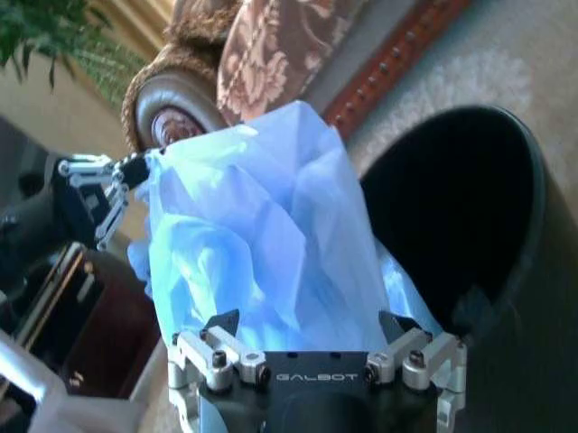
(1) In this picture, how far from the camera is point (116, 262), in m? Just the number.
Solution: 1.97
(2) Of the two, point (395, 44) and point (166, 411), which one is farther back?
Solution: point (166, 411)
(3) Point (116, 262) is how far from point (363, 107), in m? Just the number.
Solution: 1.85
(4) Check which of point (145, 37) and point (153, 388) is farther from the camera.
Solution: point (145, 37)
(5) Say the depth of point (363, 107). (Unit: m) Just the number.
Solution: 0.83
